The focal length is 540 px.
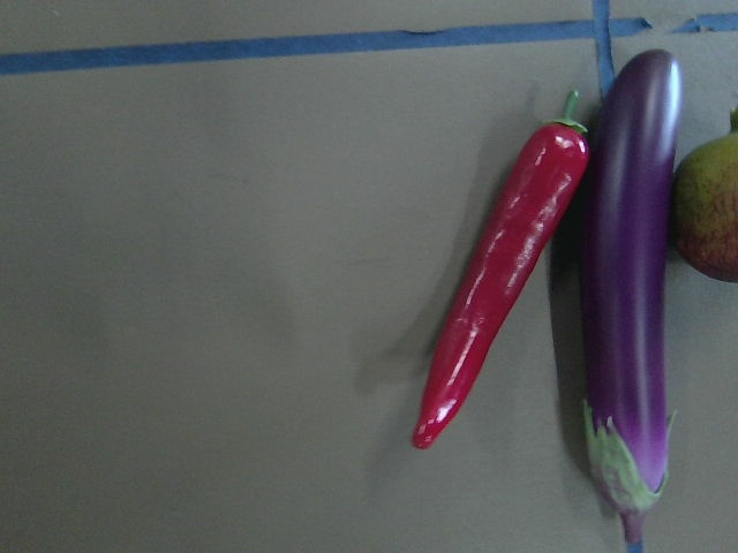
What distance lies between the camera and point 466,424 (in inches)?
11.42

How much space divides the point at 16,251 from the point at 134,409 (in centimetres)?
9.4

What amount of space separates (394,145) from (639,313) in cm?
14.9

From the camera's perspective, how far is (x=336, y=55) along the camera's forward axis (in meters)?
0.275

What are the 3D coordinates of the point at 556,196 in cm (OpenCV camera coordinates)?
(9.1, -4.1, 26.3)

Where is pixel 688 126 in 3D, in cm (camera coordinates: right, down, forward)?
(18.0, -8.7, 30.2)

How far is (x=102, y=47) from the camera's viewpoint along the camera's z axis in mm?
258

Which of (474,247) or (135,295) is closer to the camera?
(135,295)

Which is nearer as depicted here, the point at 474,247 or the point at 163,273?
the point at 163,273

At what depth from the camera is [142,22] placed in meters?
0.261

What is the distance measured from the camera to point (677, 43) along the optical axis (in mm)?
300

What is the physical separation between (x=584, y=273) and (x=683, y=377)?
0.320 feet

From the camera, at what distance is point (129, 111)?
0.857ft

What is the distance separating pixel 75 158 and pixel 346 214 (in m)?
0.134

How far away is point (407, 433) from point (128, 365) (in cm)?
14.6

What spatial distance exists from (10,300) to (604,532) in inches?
13.24

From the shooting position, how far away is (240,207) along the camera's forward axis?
27.0 cm

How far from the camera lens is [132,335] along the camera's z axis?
26.5 centimetres

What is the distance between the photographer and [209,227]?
0.268 m

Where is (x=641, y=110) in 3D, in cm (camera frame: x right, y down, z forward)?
(13.3, -8.3, 26.2)
